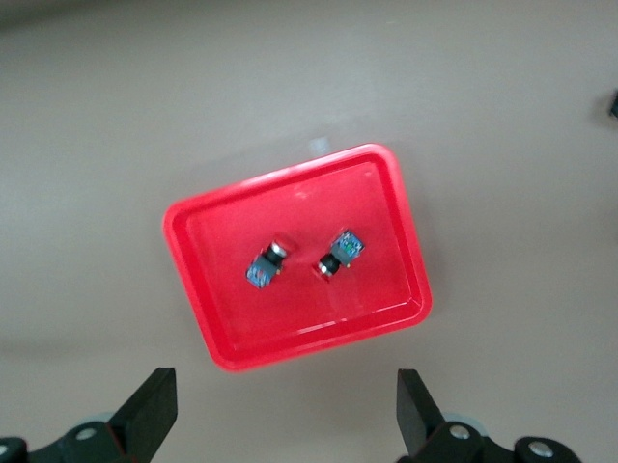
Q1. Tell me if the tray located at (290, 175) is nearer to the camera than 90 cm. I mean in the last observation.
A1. yes

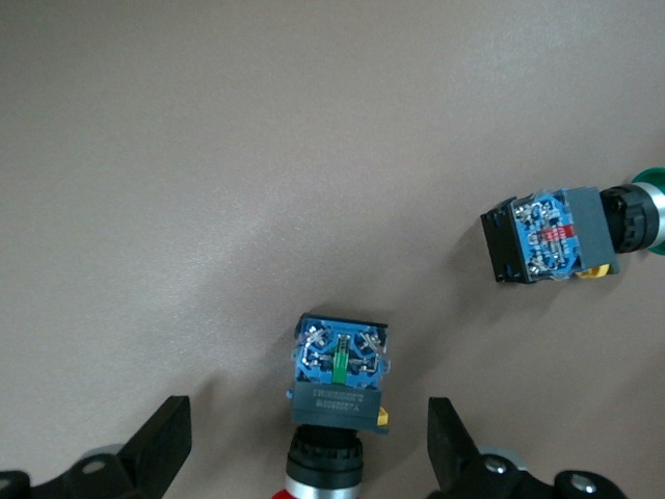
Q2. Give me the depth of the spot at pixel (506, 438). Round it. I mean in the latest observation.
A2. 18 cm

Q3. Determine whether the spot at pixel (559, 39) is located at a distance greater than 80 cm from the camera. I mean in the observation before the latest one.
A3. no

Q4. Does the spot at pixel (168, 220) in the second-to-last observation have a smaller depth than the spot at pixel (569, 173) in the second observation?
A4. no

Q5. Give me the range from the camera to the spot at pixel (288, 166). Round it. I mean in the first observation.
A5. 53 cm

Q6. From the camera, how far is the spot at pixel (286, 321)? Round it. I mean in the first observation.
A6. 57 cm

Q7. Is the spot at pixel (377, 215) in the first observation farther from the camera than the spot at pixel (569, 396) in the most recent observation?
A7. yes

